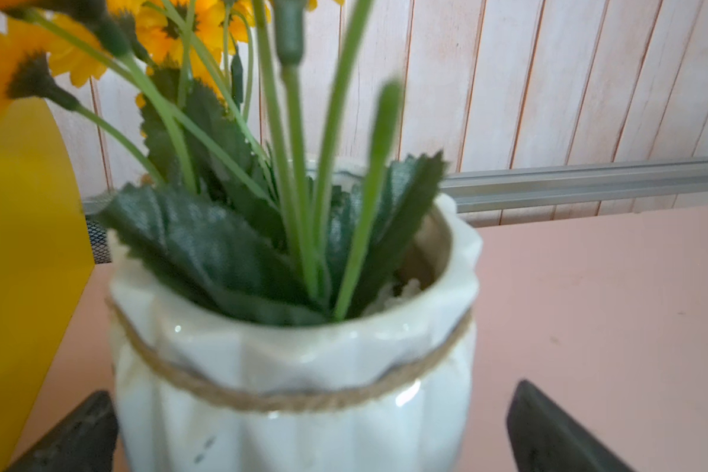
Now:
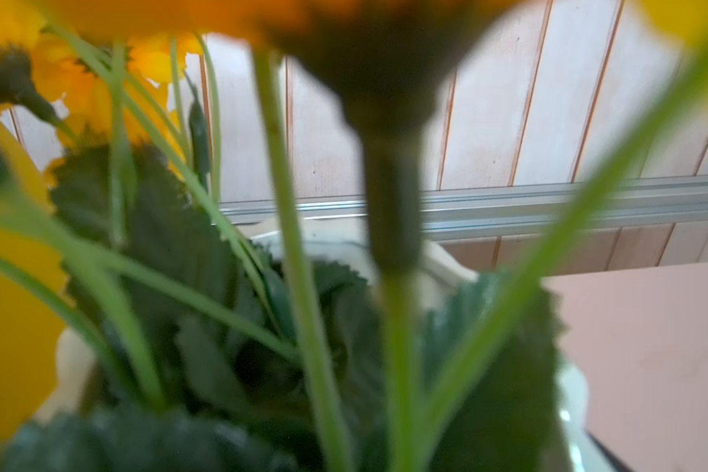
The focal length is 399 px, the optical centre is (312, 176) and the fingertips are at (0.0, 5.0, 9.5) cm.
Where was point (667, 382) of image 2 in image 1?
[559, 289]
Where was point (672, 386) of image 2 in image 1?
[562, 291]
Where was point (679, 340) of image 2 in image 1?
[574, 264]
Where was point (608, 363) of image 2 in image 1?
[519, 278]
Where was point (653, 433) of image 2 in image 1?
[542, 318]
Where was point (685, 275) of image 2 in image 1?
[589, 225]
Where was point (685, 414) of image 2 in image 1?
[566, 307]
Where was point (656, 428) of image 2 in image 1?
[544, 315]
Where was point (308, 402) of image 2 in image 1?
[283, 226]
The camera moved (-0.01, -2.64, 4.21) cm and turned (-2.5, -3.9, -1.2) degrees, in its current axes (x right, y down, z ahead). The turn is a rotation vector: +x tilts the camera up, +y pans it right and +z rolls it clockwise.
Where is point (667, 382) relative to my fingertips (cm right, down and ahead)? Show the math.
Same point in image 1: (559, 289)
Lens distortion: small
With the camera's turn undone = (559, 289) rotated by (2.5, 3.9, 1.2) degrees = (593, 281)
Shift in y = 281 - 382 = -101 px
Pixels from centre = 281 - 176 = 105 px
Depth = (focal length × move down - pixels from centre × move ahead) / shift = (399 × (-2.64) - 105 × 4.21) / (-101) = (-1053.36 - 442.05) / (-101) = -1495.41 / (-101) = 14.8 cm
Right of the camera ≈ 13.3 cm
Down from the camera ≈ 7.2 cm
From the fingertips = (right, down, depth) - fingertips = (13.3, 7.2, 14.8) - (0.0, 5.0, 9.5) = (13.3, 2.2, 5.3) cm
Would the fingertips close on that exact spot? no
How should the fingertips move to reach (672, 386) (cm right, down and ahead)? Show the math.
Same point in image 1: (562, 291)
Lens distortion: small
With the camera's turn undone = (562, 291) rotated by (2.5, 3.9, 1.2) degrees = (596, 283)
Shift in y = 283 - 386 = -103 px
Pixels from centre = 283 - 176 = 107 px
Depth = (focal length × move down - pixels from centre × move ahead) / shift = (399 × (-2.64) - 107 × 4.21) / (-103) = (-1053.36 - 450.47) / (-103) = -1503.83 / (-103) = 14.6 cm
Right of the camera ≈ 13.3 cm
Down from the camera ≈ 7.2 cm
From the fingertips = (right, down, depth) - fingertips = (13.3, 7.2, 14.6) - (0.0, 5.0, 9.5) = (13.3, 2.2, 5.1) cm
Would the fingertips close on that exact spot? no
